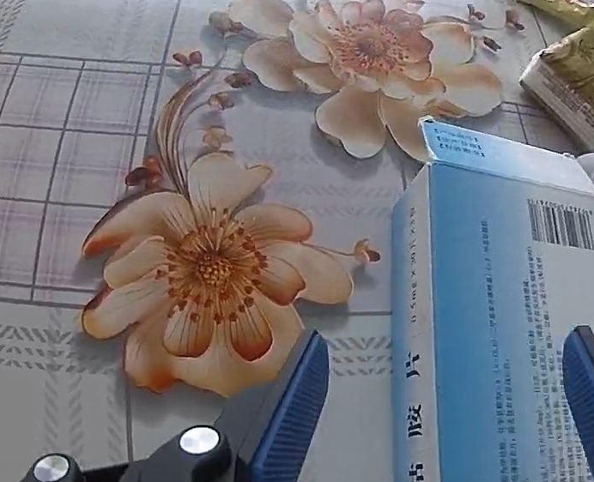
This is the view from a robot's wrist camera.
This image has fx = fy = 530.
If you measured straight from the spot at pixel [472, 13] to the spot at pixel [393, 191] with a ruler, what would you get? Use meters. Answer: It comes to 0.133 m.
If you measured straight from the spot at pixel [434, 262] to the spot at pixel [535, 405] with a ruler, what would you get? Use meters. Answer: It comes to 0.051 m.
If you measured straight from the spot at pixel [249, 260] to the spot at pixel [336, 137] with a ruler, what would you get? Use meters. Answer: It comes to 0.063 m.
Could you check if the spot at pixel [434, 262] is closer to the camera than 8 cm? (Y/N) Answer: N
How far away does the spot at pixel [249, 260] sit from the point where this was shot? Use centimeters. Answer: 17.6 cm, roughly.
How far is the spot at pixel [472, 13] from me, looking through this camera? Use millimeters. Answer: Roughly 256 mm from the viewpoint.
